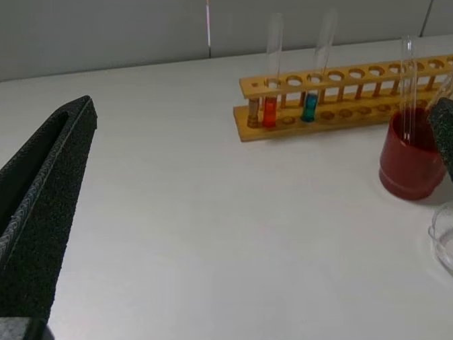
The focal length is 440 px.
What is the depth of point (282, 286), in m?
0.454
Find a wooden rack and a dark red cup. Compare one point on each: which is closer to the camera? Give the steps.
Wooden rack: at (359, 97), depth ~ 64.7 cm
Dark red cup: at (410, 161), depth ~ 48.7 cm
Comparison: 48.7 < 64.7
Closer: dark red cup
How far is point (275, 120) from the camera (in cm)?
61.9
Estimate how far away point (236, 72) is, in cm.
71.7
